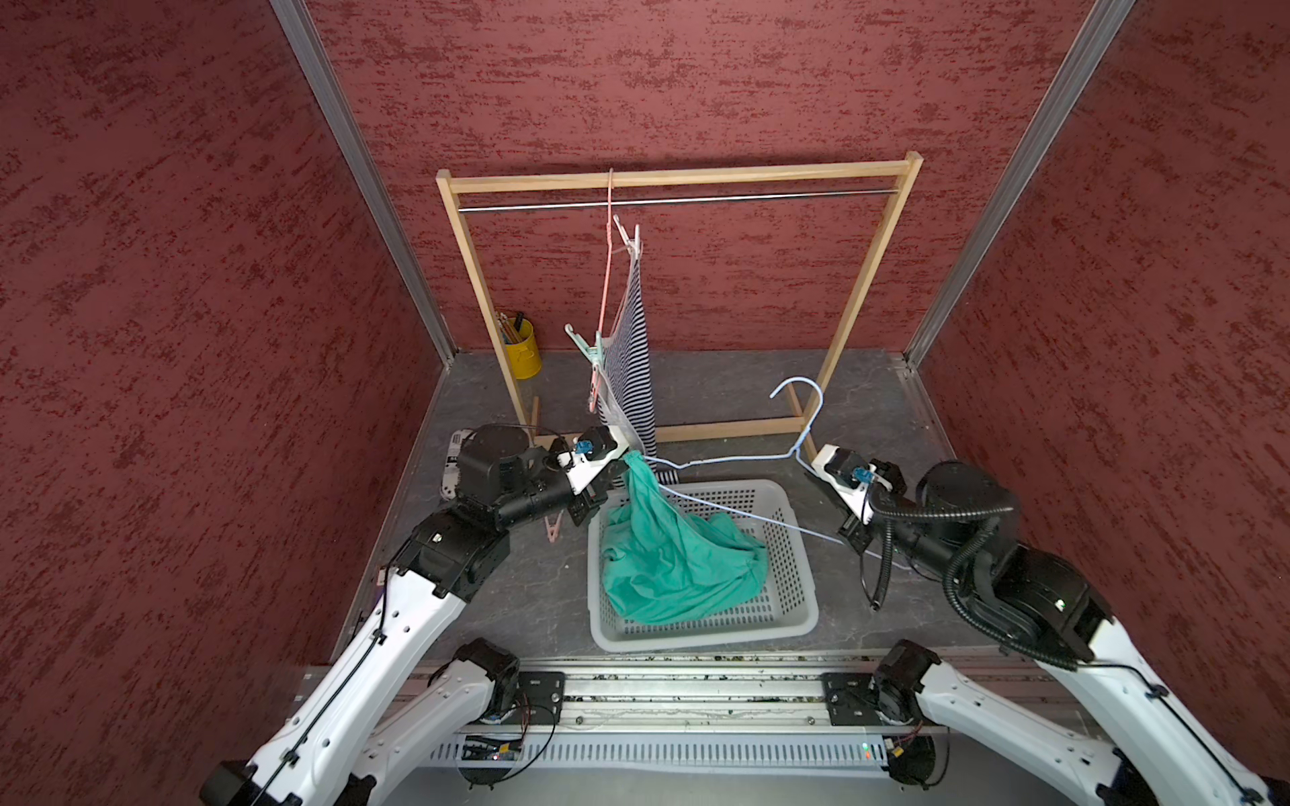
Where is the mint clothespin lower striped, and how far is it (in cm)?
(595, 354), 60.7 cm
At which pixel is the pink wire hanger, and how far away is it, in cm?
(593, 391), 59.5 cm
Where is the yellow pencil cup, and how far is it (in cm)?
(525, 363), 112.3 cm
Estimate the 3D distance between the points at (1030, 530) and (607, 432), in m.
0.830
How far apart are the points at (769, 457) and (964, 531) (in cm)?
22.2
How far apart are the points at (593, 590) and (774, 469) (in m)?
0.457
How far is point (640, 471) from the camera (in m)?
0.647
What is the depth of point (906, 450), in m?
1.067
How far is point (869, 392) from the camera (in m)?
1.167
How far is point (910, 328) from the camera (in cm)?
120.3
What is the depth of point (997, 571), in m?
0.440
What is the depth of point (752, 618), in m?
0.829
